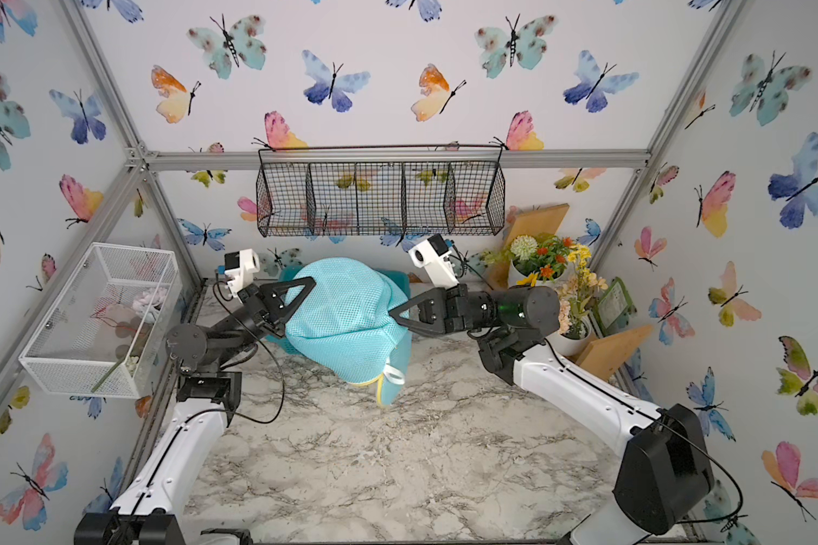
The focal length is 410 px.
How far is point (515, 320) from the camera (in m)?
0.556
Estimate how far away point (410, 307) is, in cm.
57.8
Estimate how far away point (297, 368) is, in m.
1.043
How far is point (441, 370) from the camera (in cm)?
104.2
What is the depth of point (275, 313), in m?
0.600
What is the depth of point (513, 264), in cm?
101.8
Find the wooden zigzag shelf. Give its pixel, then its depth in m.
(545, 222), 0.999 m
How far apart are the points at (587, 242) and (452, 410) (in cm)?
63.6
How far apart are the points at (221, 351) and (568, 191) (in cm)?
92.9
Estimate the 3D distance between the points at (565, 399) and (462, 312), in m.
0.179
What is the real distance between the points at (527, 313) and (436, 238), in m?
0.168
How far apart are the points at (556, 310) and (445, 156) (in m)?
0.562
